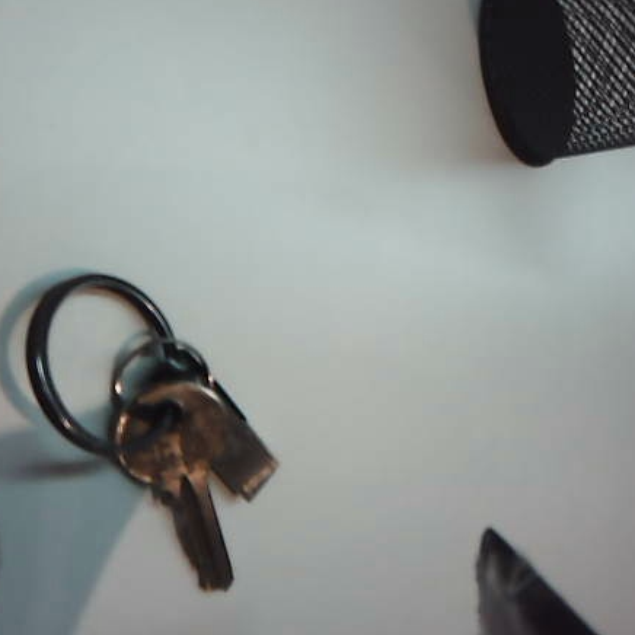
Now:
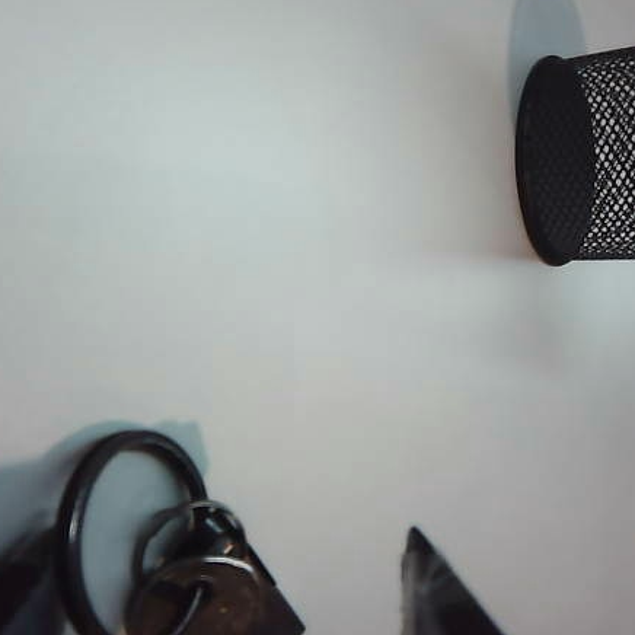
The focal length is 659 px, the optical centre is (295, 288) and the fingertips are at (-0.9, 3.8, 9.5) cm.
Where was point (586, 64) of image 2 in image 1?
out of view
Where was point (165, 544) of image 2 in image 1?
[142, 379]
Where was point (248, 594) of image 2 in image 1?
[214, 417]
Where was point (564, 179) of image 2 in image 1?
[539, 75]
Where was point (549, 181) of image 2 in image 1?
[522, 77]
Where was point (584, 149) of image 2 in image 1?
[560, 48]
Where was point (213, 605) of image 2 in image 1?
[184, 424]
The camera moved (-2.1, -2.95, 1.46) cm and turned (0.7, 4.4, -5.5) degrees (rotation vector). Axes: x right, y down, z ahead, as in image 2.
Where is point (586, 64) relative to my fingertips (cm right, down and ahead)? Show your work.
Match in image 1: out of view, so can't triangulate
Estimated depth ≈ 25.4 cm
Right of the camera = (x - centre x) * depth / focal length = (586 - 295) * 25.4 / 659 = 11.2 cm
Down from the camera = (y - centre y) * depth / focal length = (64 - 288) * 25.4 / 659 = -8.6 cm
From the fingertips = (right, down, depth) - fingertips = (11.2, -8.6, 25.4) - (-0.9, 3.8, 9.5) = (12.1, -12.4, 15.9) cm
If I closed now, would that point be between the fingertips? no
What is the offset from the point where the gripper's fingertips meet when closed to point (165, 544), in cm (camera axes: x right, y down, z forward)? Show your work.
Match in image 1: (142, 379)
Lens distortion: small
Corrected for the turn = (142, 379) rotated by (-0.7, -4.4, 5.5) degrees = (79, 371)
Parallax in y = 371 - 544 = -173 px
Pixels from centre = 371 - 288 = 83 px
Depth = (focal length * move down - pixels from centre * move ahead) / parallax = (659 * (-2.95) - 83 * 1.46) / (-173) = (-1944.05 - 121.18) / (-173) = -2065.23 / (-173) = 11.9 cm
Right of the camera = (x - centre x) * depth / focal length = (165 - 295) * 11.9 / 659 = -2.3 cm
Down from the camera = (y - centre y) * depth / focal length = (544 - 288) * 11.9 / 659 = 4.6 cm
From the fingertips = (right, down, depth) - fingertips = (-2.3, 4.6, 11.9) - (-0.9, 3.8, 9.5) = (-1.4, 0.8, 2.4) cm
If I closed now, would that point be between the fingertips? no
